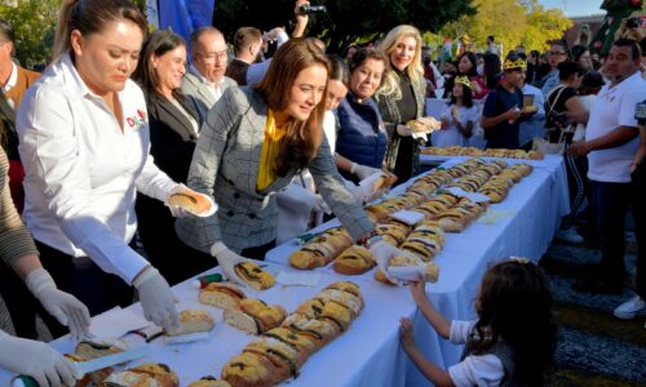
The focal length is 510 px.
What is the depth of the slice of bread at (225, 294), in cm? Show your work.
Opposite edges: (201, 288), (245, 298)
True span ≈ 15.2 cm
Apparent span = √((245 − 201)² + (298 − 288)²) = 45 px
Distance from the camera = focal length × true span ÷ apparent span = 510 × 15.2 ÷ 45 = 172.3 cm
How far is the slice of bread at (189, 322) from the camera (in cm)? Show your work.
Opposite edges: (165, 330), (214, 323)
True span ≈ 15.0 cm
Apparent span = √((214 − 165)² + (330 − 323)²) = 49 px
Distance from the camera = focal length × true span ÷ apparent span = 510 × 15.0 ÷ 49 = 156.1 cm
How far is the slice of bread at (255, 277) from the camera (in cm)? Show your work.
Opposite edges: (235, 264), (271, 287)
True span ≈ 15.5 cm
Apparent span = √((271 − 235)² + (287 − 264)²) = 43 px
Distance from the camera = focal length × true span ÷ apparent span = 510 × 15.5 ÷ 43 = 183.8 cm
